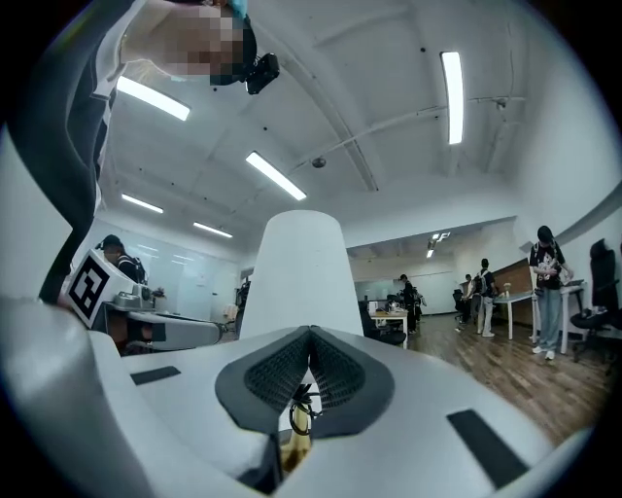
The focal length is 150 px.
1. What's the depth of the spot at pixel column 410, row 198 in this frame?
A) 2.43 meters
B) 4.25 meters
A) 2.43 meters
2. Which has the larger depth value, the spot at pixel column 359, row 152 or the spot at pixel column 201, row 215?
A) the spot at pixel column 201, row 215
B) the spot at pixel column 359, row 152
A) the spot at pixel column 201, row 215
3. how much farther is the spot at pixel column 241, row 177 compared to the spot at pixel column 368, row 335
A) 0.96 meters
B) 2.09 meters
C) 4.58 meters
A) 0.96 meters
4. How far away from the viewer does the spot at pixel column 331, row 158 sit?
A) 0.74 meters
B) 2.39 meters
C) 1.33 meters
D) 4.31 meters
B) 2.39 meters
5. Is the spot at pixel column 414, row 207 nearer than 4 meters to the camera or not?
A) No
B) Yes
B) Yes
